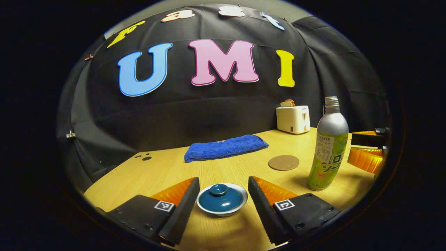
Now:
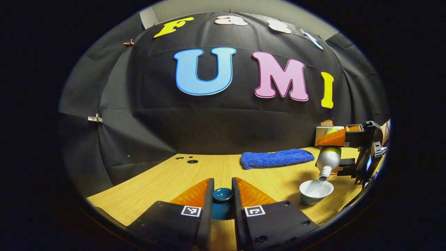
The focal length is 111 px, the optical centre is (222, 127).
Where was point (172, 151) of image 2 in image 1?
[133, 151]
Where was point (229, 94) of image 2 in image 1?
[167, 88]
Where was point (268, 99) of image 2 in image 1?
[208, 86]
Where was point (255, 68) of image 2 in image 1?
[192, 57]
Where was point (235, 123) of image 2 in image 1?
[177, 116]
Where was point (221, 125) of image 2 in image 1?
[164, 120]
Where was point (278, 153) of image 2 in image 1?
[227, 141]
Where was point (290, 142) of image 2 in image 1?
[244, 127]
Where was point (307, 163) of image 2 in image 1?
[256, 152]
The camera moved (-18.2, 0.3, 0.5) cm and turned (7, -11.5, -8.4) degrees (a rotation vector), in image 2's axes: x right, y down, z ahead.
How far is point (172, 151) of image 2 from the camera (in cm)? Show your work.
Same point in image 1: (133, 151)
Lens distortion: too large to triangulate
Estimated depth ≈ 61.4 cm
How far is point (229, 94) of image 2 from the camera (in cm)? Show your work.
Same point in image 1: (167, 88)
Lens distortion: too large to triangulate
Estimated depth ≈ 53.6 cm
